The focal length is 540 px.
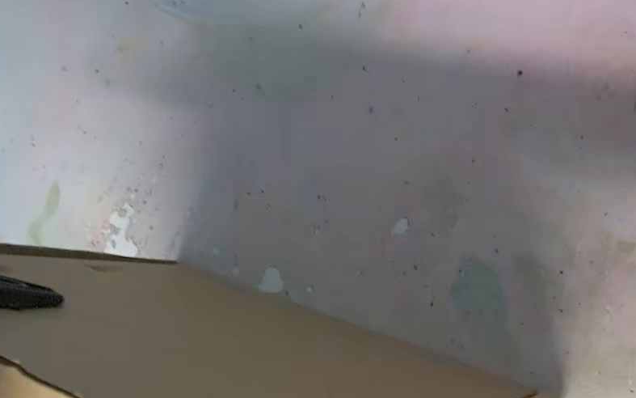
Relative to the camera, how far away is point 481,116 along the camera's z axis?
1.039 feet

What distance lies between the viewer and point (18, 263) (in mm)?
311

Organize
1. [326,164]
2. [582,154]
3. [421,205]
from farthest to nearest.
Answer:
[326,164]
[421,205]
[582,154]

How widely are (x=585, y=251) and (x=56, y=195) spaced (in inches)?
17.28

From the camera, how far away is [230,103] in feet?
1.414

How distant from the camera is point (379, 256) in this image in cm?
33.7

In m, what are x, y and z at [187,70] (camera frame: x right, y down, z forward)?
(-0.090, -0.084, 0.461)

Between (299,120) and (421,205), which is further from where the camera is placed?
(299,120)

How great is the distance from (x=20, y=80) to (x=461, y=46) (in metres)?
0.422

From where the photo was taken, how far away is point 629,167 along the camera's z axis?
264 mm

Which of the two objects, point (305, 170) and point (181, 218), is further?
point (181, 218)

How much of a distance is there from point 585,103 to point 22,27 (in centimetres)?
51.1

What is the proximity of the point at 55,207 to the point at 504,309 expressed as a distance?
1.309ft

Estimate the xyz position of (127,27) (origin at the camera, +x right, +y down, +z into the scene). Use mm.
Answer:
(-144, -122, 509)

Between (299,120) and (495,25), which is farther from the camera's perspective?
(299,120)

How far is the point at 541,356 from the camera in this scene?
10.56 inches

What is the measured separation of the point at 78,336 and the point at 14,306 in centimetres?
4.4

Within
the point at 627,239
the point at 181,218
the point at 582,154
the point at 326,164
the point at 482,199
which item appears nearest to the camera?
the point at 627,239

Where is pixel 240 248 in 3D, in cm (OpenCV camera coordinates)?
(-5.0, 3.5, 40.0)

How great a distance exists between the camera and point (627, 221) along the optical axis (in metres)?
0.258

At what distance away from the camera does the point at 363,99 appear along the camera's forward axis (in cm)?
36.6

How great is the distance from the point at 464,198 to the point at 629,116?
97 millimetres

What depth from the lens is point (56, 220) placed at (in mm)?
521
